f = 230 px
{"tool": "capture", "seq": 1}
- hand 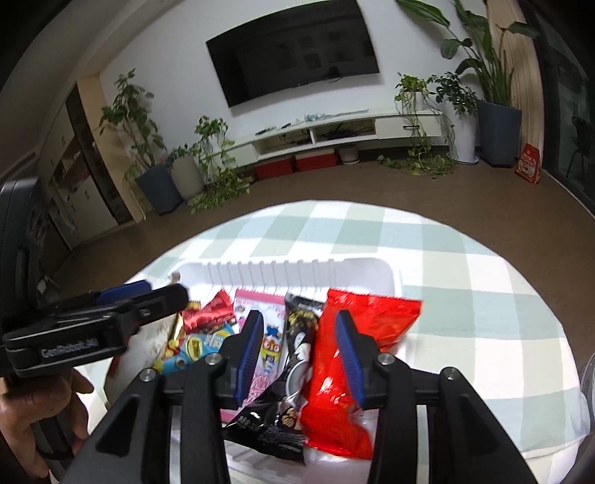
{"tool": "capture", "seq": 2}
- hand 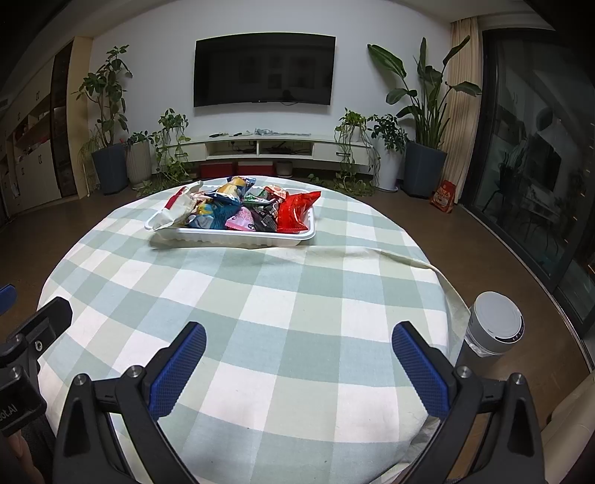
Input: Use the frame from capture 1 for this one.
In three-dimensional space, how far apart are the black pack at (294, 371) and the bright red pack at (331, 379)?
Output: 0.9 inches
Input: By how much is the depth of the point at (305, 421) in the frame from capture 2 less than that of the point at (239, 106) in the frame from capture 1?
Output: 59.8 inches
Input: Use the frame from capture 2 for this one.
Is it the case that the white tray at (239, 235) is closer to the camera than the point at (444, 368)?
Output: no
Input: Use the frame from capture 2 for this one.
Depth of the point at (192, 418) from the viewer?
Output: 5.1 inches
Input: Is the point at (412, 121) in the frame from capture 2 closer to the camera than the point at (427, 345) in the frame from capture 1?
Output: no
